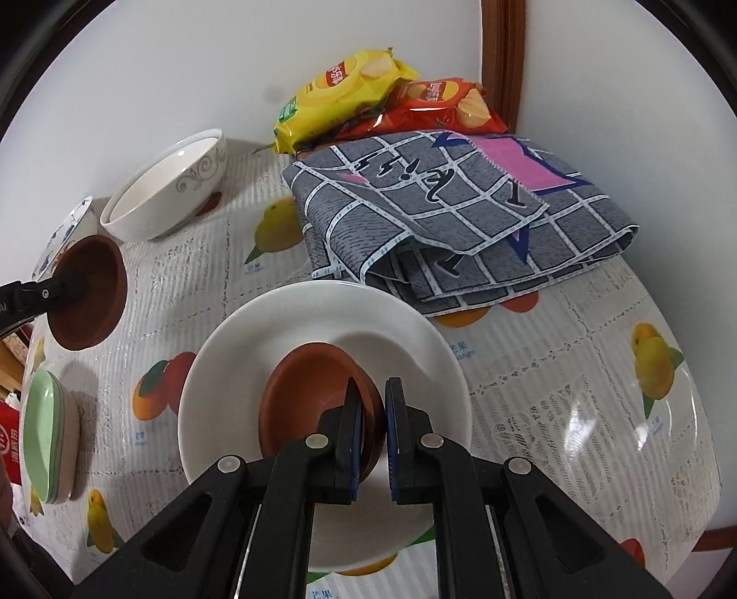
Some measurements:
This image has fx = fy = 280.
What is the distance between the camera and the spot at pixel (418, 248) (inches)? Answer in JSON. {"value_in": 7.1}
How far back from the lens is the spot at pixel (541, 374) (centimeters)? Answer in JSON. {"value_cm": 15.4}
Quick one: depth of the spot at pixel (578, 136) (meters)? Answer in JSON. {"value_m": 0.280}
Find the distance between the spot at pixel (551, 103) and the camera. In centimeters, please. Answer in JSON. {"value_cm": 29.2}
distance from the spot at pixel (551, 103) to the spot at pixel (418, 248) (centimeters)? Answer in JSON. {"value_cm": 40.3}
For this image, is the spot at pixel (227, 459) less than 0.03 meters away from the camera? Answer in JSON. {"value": false}
